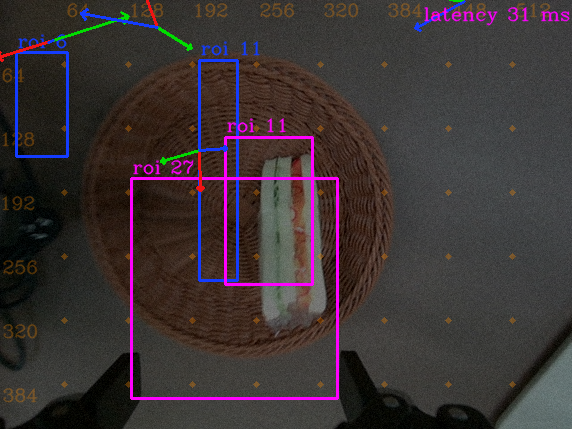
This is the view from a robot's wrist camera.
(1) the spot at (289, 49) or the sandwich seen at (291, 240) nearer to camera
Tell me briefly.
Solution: The sandwich seen at (291, 240) sits closer.
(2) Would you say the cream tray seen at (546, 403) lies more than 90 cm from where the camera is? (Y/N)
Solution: N
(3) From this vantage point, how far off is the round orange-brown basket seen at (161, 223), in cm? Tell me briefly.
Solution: Roughly 36.4 cm from the viewpoint.
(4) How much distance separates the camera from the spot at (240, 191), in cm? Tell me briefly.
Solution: Approximately 34.5 cm.
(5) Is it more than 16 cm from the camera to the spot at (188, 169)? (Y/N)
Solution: Y
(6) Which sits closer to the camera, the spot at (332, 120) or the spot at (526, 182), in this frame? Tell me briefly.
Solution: It looks like the spot at (332, 120) is nearer.
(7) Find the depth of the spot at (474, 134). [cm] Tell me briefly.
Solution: The depth is 34.1 cm.
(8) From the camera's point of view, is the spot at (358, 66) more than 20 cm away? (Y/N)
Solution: Y
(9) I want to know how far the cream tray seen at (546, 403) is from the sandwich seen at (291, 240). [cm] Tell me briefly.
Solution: About 38.6 cm, straight-line.
